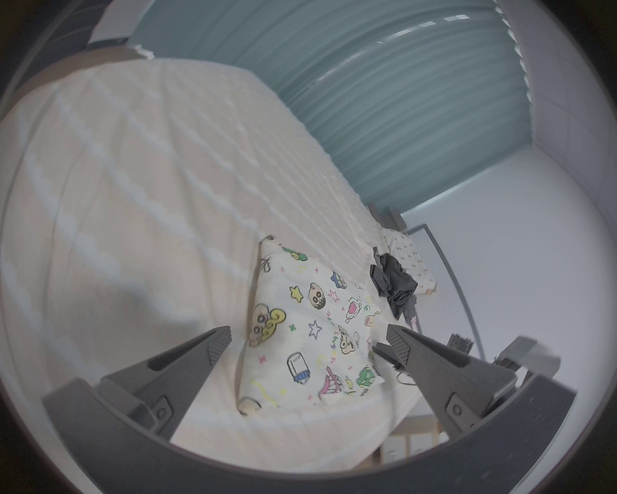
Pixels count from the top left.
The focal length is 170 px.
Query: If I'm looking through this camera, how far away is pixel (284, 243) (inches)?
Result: 11.4 inches
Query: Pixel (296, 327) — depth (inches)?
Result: 6.7 inches
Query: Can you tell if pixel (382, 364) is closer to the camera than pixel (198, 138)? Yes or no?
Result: no
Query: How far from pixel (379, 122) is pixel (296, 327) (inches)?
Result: 61.4 inches
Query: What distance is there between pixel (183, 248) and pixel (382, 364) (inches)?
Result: 18.7 inches
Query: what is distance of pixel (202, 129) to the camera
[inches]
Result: 9.2 inches
